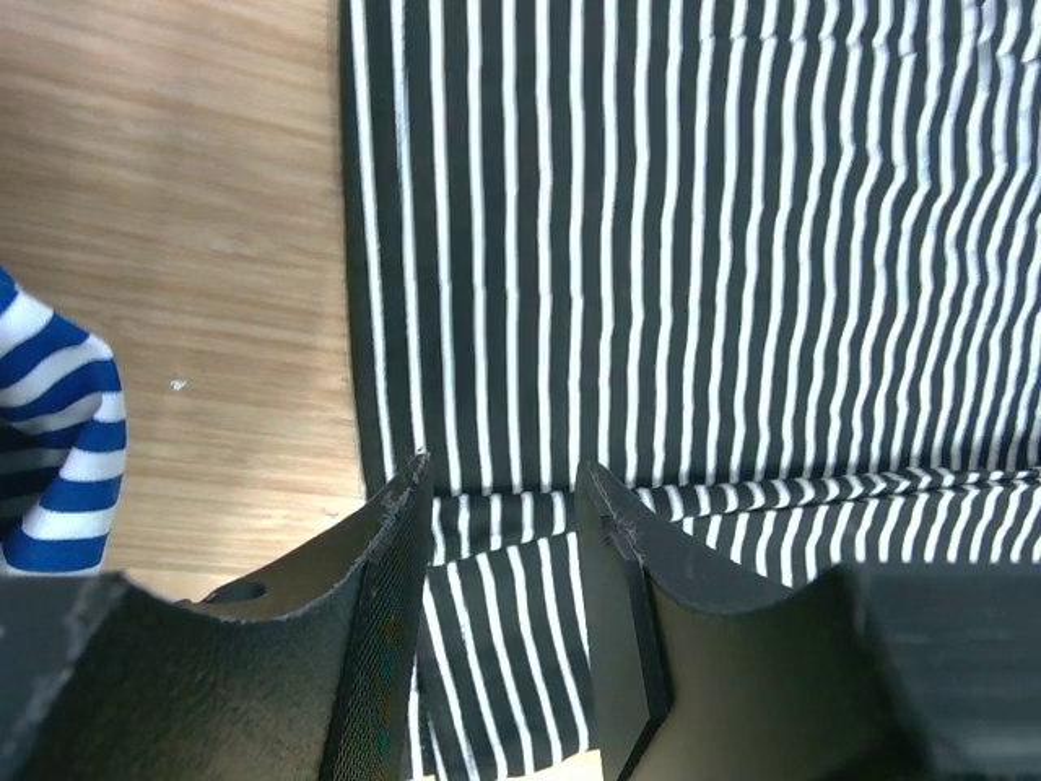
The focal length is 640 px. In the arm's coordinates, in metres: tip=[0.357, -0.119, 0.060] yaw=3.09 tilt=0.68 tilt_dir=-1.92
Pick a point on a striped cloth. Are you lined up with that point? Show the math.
Striped cloth: at (62, 431)
Where the gripper would land if it went straight down: (472, 419)
Gap right in the image ≈ -0.083 m
Gap up in the image ≈ 0.021 m
Image right, in the arm's axes = (cos(yaw), sin(yaw)) = (cos(3.09), sin(3.09)) = (-0.999, 0.052)
Image up, in the arm's axes = (-sin(yaw), cos(yaw)) = (-0.052, -0.999)
Move = gap right × image right + gap up × image up = -0.083 × (-0.999, 0.052) + 0.021 × (-0.052, -0.999) = (0.082, -0.025) m
New position = tip + move = (0.357, -0.119) + (0.082, -0.025) = (0.439, -0.144) m
Distance to move = √(0.082² + (-0.025)²) = 0.086 m
Lined up (within 0.02 m)? 0.086 ≥ 0.02, so no
